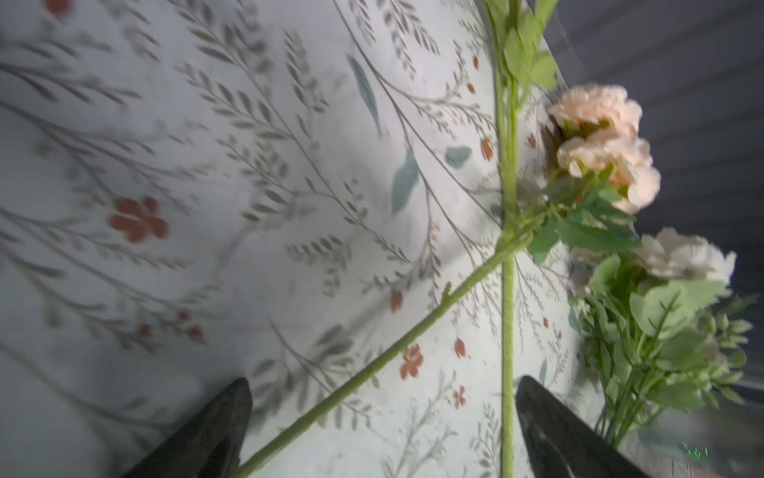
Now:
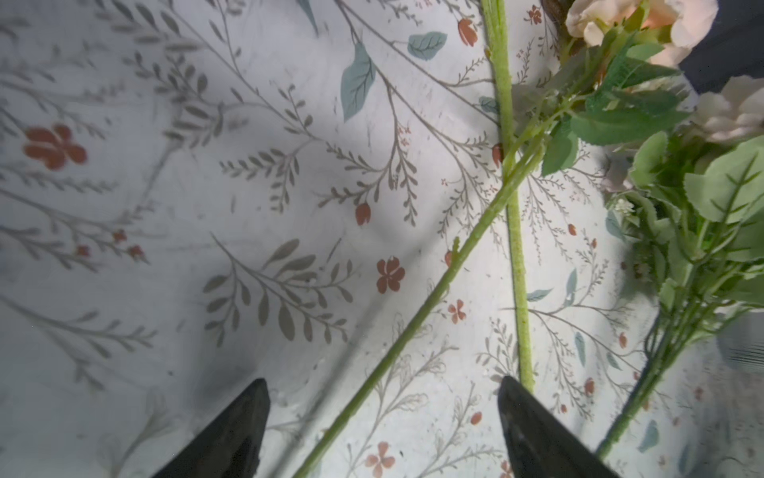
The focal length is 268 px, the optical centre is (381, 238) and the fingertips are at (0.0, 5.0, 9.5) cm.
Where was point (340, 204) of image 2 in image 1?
[379, 292]
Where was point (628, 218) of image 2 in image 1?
[586, 316]
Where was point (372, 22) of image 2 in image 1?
[421, 132]
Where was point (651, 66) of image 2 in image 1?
[613, 207]
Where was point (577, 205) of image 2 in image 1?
[550, 301]
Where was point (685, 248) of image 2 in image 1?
[627, 352]
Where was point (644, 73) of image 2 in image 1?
[609, 210]
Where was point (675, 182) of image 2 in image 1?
[621, 294]
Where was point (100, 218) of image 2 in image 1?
[168, 296]
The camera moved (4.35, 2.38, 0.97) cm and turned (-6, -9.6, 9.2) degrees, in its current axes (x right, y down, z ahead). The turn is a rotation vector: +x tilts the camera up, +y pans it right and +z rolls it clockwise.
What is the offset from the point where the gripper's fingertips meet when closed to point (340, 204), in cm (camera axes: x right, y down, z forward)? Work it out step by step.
Match in image 1: (379, 292)
Lens distortion: small
Without the rotation = (379, 292) rotated by (6, 9.6, -9.2) degrees = (430, 260)
Disparity in x = 430 - 340 = 90 px
Pixels from centre = 430 - 381 = 49 px
Depth = (focal length · move right - pixels from centre · move ahead) / disparity = (268 · 4.35 - 49 · 0.97) / 90 = (1165.8 - 47.53) / 90 = 1118.27 / 90 = 12.4 cm
Right of the camera = (x - centre x) · depth / focal length = (340 - 381) · 12.4 / 268 = -1.9 cm
Down from the camera = (y - centre y) · depth / focal length = (204 - 238) · 12.4 / 268 = -1.6 cm
Offset = (right, down, depth) - fingertips = (-1.9, -1.6, 12.4) - (0.0, 5.0, 9.5) = (-1.9, -6.6, 2.9) cm
Is that point where the fingertips would close? no
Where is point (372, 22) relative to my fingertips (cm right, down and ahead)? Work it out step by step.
Match in image 1: (421, 132)
Lens distortion: small
Without the rotation = (421, 132) rotated by (6, 9.6, -9.2) degrees = (450, 84)
Disparity in x = 450 - 372 = 78 px
Pixels from centre = 450 - 381 = 69 px
Depth = (focal length · move right - pixels from centre · move ahead) / disparity = (268 · 4.35 - 69 · 0.97) / 78 = (1165.8 - 66.93) / 78 = 1098.87 / 78 = 14.1 cm
Right of the camera ≈ -0.5 cm
Down from the camera ≈ -10.7 cm
Offset = (right, down, depth) - fingertips = (-0.5, -10.7, 14.1) - (0.0, 5.0, 9.5) = (-0.5, -15.7, 4.6) cm
Is that point where the fingertips would close? no
